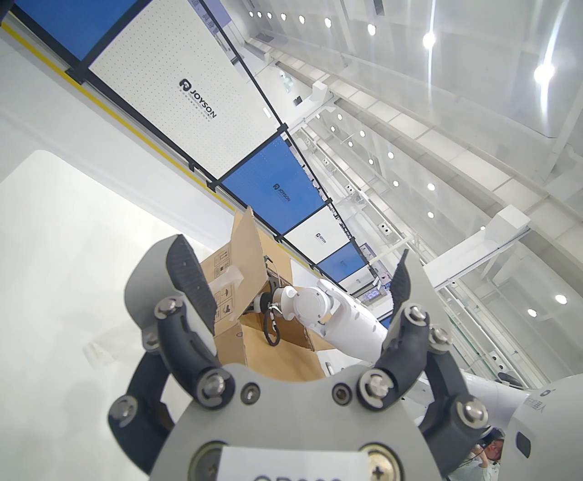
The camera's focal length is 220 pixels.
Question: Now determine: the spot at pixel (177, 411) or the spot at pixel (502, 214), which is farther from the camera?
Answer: the spot at pixel (502, 214)

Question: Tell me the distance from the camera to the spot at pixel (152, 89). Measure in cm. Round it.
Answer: approximately 179 centimetres

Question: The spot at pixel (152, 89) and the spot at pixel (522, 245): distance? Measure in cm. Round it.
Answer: approximately 995 centimetres

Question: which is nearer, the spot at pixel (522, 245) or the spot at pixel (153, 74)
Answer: the spot at pixel (153, 74)

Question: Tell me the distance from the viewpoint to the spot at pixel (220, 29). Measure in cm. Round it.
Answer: approximately 168 centimetres

